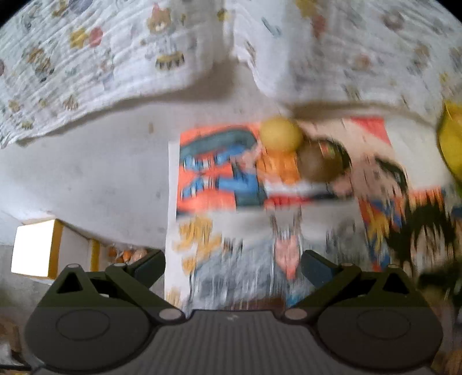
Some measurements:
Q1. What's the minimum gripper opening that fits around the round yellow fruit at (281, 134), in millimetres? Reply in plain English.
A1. The round yellow fruit at (281, 134): about 61 mm.

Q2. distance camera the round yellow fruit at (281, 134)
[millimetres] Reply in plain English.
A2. Depth: 273 mm.

